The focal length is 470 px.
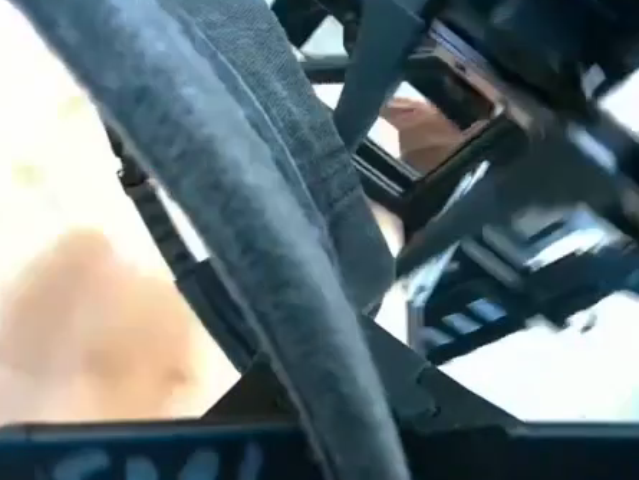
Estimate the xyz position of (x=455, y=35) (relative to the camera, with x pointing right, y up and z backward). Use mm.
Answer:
(44, 66, -152)

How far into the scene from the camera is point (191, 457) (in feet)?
0.114

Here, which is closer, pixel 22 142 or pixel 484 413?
pixel 484 413

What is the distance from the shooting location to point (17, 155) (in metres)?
0.245

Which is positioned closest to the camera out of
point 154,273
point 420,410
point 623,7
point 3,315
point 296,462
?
point 296,462

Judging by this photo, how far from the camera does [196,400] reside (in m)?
0.243

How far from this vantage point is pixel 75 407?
7.92 inches

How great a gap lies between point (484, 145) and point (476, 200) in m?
0.290

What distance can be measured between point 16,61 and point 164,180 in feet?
0.981

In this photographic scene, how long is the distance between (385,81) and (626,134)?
7.6 cm

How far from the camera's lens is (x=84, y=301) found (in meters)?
0.229

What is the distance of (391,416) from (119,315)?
21.2 cm

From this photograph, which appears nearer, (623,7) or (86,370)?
(623,7)

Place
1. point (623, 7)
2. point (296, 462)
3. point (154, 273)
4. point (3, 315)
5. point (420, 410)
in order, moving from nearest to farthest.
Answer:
point (296, 462), point (420, 410), point (623, 7), point (3, 315), point (154, 273)

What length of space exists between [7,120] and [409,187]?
0.339 m

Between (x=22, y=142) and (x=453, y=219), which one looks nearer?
(x=453, y=219)

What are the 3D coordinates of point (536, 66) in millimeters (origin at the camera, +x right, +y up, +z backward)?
(66, 53, -146)

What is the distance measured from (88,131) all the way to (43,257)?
0.325 ft

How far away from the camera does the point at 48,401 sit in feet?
0.639

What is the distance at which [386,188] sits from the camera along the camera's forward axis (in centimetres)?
46.9

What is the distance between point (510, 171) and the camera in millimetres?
155

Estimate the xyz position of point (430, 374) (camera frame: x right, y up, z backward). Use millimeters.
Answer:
(17, -21, -72)

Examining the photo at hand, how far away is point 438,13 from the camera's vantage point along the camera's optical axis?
149mm
